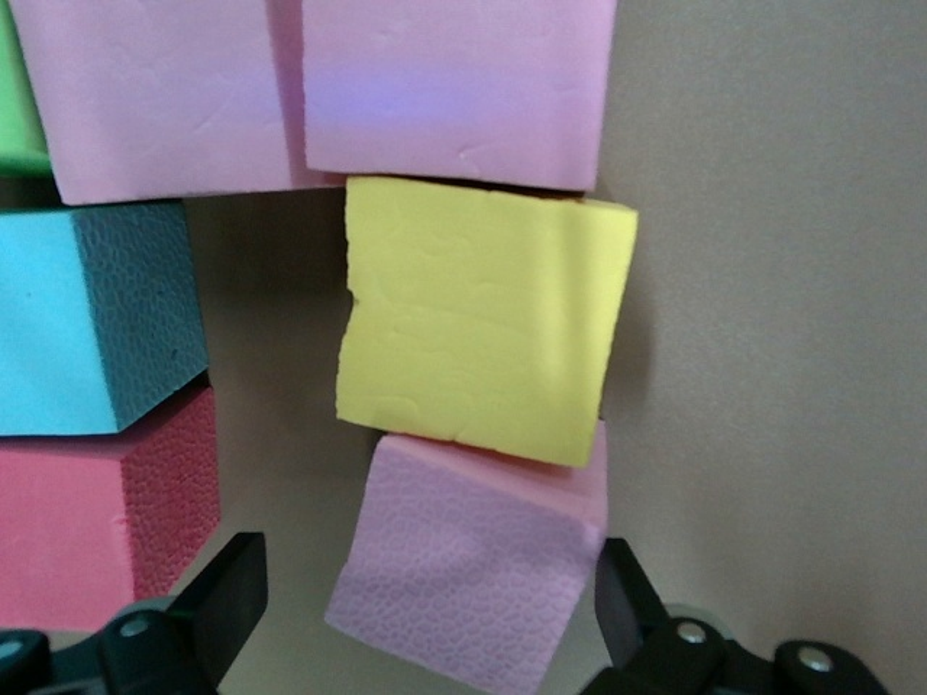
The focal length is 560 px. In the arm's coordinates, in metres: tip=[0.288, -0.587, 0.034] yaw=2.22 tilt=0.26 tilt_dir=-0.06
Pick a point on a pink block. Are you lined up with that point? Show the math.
Pink block: at (468, 565)
Where the gripper would land: (432, 565)
Gap right in the picture ≈ 0.015 m
Gap up in the picture ≈ 0.016 m
Picture right, in the arm's axes = (cos(yaw), sin(yaw)) = (cos(2.22), sin(2.22)) = (-0.605, 0.797)
Picture up, in the arm's axes = (-sin(yaw), cos(yaw)) = (-0.797, -0.605)
Move = gap right × picture right + gap up × picture up = 0.015 × (-0.605, 0.797) + 0.016 × (-0.797, -0.605) = (-0.022, 0.002) m
Goal = tip + move = (0.288, -0.587) + (-0.022, 0.002) = (0.266, -0.585) m
Length of the move = √((-0.022)² + 0.002²) = 0.022 m
Lined up (within 0.02 m)? 0.022 ≥ 0.02, so no
